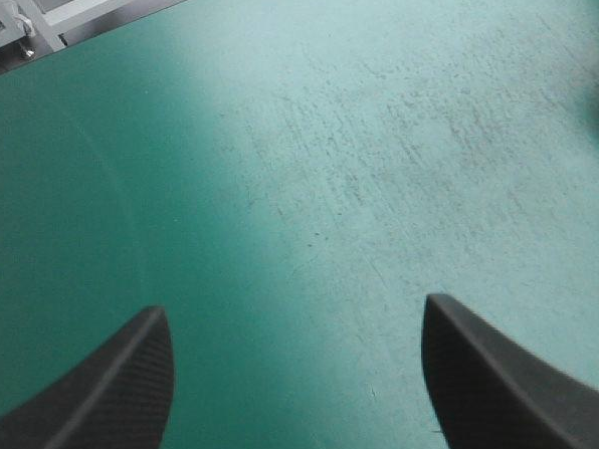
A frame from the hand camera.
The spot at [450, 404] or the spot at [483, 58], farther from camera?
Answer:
The spot at [483, 58]
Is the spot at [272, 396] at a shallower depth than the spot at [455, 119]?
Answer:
Yes
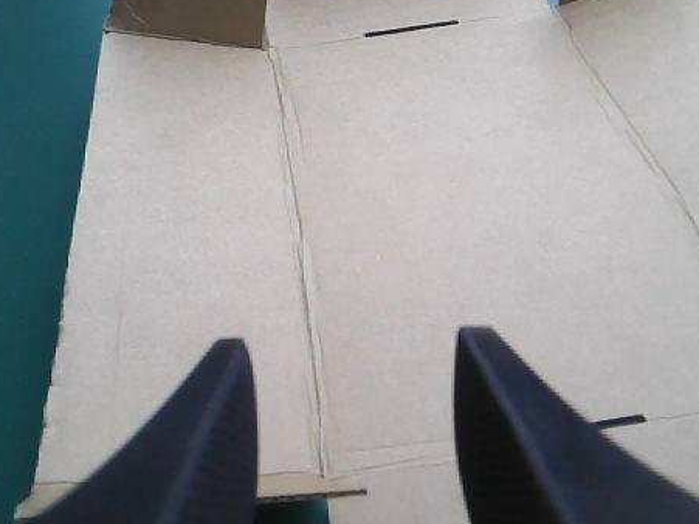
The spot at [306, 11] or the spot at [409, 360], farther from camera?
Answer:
The spot at [306, 11]
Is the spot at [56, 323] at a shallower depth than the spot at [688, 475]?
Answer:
No
